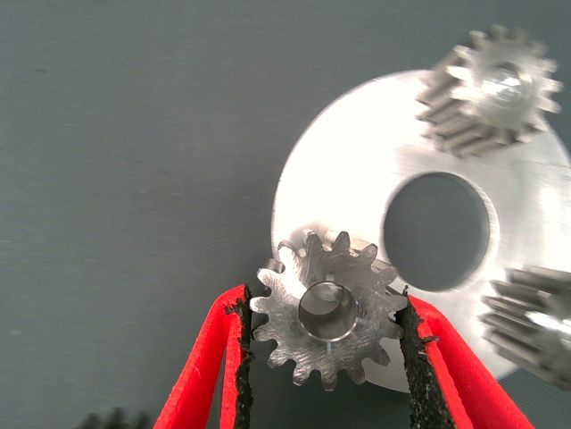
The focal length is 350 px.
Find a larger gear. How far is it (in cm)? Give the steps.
Pixel: (330, 307)
Edge pixels: (316, 369), (341, 232)
Size in pixels = √((341 - 316)² + (369 - 232)²) = 139 px
Real size ≈ 3.5 cm
Depth = focal length × real size / size in pixels = 350 × 3.5 / 139 = 8.8 cm
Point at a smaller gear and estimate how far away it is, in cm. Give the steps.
Pixel: (486, 97)
Edge pixels: (473, 31), (501, 145)
Size in pixels = √((501 - 473)² + (145 - 31)²) = 117 px
Real size ≈ 4.2 cm
Depth = focal length × real size / size in pixels = 350 × 4.2 / 117 = 12.6 cm
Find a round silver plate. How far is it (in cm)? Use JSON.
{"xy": [363, 147], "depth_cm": 14.6}
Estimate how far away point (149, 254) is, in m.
0.145
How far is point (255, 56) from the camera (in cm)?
15.0
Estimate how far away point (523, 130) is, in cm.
12.4
